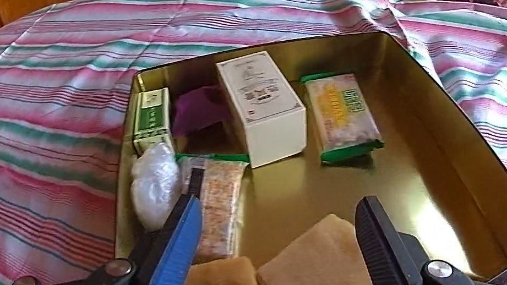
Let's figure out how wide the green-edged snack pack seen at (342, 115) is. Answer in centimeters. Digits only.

5.2

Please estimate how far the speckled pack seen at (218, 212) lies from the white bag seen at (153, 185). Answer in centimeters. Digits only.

5.4

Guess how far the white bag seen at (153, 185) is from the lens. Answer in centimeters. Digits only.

23.5

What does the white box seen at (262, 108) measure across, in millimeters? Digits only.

55

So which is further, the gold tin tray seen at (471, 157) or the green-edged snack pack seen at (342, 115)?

green-edged snack pack

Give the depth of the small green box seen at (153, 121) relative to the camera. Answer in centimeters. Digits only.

29.3

